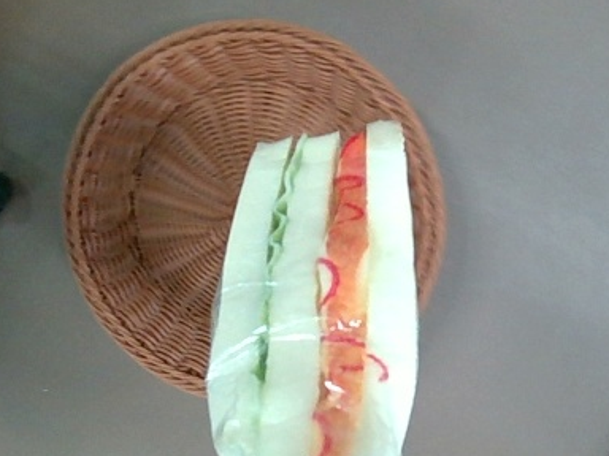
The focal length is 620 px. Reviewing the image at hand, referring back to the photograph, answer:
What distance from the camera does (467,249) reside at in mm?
505

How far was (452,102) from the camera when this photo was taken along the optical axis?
49.4cm

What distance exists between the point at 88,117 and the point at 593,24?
0.39m

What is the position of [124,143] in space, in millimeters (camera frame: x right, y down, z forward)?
(-141, -66, 508)

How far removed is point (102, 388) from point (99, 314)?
0.10 meters

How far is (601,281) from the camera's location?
0.49m

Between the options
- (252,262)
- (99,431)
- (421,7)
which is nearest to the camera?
(252,262)

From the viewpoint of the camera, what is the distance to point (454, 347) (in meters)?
0.52

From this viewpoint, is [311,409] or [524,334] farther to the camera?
[524,334]

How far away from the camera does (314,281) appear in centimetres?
15.9

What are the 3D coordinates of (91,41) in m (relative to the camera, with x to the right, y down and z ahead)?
(-0.171, -0.149, 0.531)

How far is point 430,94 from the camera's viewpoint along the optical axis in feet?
1.63

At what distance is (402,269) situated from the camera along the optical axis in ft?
0.52

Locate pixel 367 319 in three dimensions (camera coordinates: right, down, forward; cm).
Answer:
(1.6, 2.3, 15.0)

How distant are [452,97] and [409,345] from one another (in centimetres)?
38.1

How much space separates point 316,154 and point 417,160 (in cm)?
26.1

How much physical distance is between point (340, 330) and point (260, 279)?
28 millimetres

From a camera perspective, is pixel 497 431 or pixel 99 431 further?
pixel 99 431

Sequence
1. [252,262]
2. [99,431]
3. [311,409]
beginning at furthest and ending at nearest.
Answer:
[99,431] > [252,262] > [311,409]

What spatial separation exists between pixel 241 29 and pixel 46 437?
41.2cm

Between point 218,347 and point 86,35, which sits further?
point 86,35

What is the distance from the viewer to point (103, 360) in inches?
22.20

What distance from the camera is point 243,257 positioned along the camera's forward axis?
0.565ft
